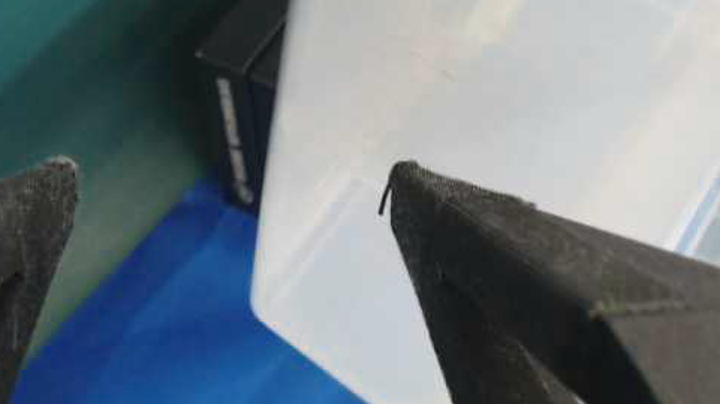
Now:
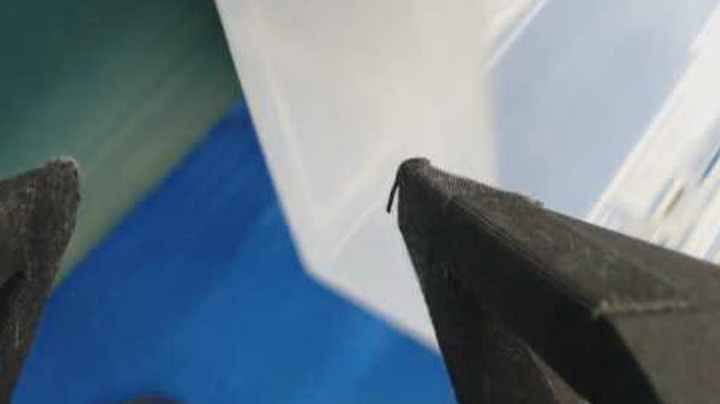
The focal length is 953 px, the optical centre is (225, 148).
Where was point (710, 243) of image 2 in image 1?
hidden
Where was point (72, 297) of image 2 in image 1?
out of view
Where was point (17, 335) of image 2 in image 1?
on the gripper
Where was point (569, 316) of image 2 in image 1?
on the gripper
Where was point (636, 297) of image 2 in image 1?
on the gripper
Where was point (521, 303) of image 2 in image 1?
on the gripper
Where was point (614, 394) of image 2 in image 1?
on the gripper
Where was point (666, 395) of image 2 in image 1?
on the gripper
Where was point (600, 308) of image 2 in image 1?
on the gripper
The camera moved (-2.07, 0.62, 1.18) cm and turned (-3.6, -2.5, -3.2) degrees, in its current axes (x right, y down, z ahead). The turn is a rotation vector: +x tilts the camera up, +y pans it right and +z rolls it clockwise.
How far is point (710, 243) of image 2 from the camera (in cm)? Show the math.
In image 1: hidden, so can't triangulate
Depth by eye: about 28.1 cm
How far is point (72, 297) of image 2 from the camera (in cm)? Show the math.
In image 1: out of view, so can't triangulate
Depth by eye: about 35.2 cm
